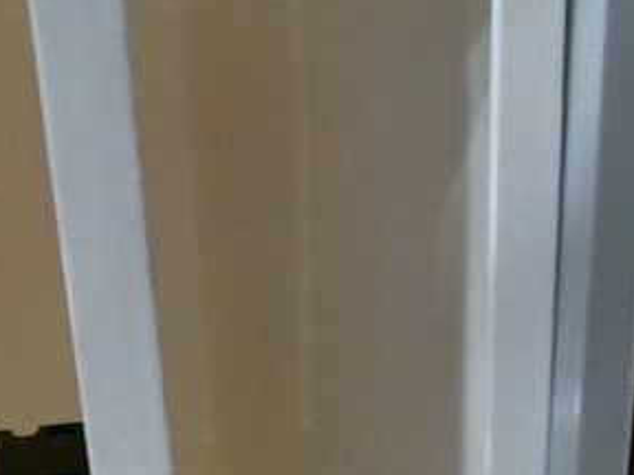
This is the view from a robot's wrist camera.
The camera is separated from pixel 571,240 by 5.5 in.
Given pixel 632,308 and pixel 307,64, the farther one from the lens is pixel 307,64.
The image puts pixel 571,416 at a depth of 5.8 in.
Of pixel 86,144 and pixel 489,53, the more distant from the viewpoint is pixel 489,53.
